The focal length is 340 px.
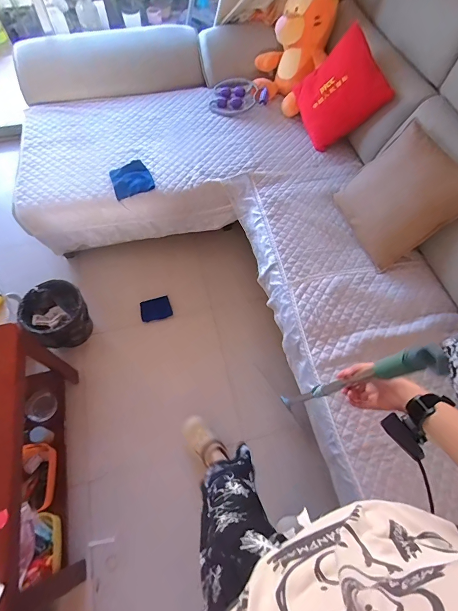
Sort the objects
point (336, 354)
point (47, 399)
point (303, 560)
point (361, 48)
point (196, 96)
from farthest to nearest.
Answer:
point (196, 96) → point (361, 48) → point (47, 399) → point (336, 354) → point (303, 560)

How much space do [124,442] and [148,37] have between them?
2.123 m

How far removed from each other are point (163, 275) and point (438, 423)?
53.36 inches

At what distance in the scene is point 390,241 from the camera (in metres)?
1.364

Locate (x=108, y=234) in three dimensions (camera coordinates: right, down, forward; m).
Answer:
(-0.537, -0.317, 1.515)

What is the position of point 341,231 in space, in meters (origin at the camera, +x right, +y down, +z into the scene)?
(0.448, -0.296, 1.348)

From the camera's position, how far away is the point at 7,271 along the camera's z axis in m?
2.020

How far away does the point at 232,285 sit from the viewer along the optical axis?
1.527 metres

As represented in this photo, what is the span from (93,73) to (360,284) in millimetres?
1887

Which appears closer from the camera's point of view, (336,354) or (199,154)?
(336,354)

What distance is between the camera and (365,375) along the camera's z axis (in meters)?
0.616

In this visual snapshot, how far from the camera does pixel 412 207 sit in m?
1.252

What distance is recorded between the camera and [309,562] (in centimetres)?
37.4

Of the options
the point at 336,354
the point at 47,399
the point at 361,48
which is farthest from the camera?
the point at 361,48

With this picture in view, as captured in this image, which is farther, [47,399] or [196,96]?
[196,96]

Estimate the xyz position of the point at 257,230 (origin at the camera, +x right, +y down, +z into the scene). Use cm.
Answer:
(11.7, -30.6, 138.3)

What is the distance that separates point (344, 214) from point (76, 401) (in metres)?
1.368

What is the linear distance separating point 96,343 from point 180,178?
824mm

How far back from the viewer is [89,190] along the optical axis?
1424 mm

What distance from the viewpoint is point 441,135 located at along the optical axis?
46.96 inches

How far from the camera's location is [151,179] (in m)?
1.459

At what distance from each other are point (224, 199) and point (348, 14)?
103.8cm

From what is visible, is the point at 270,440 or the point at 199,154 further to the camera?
the point at 199,154
